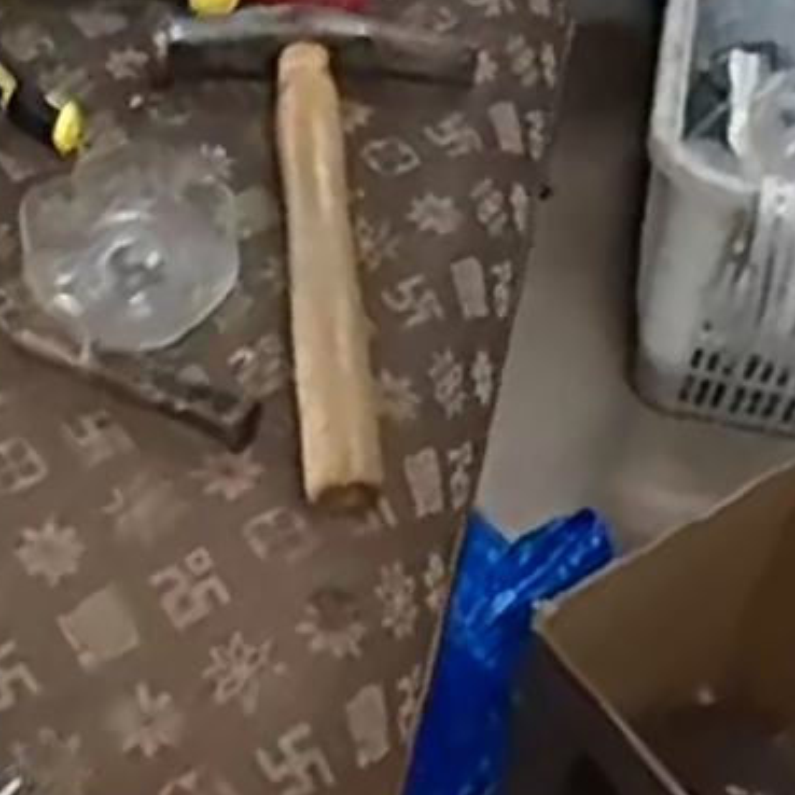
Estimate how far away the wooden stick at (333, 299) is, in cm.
57.3
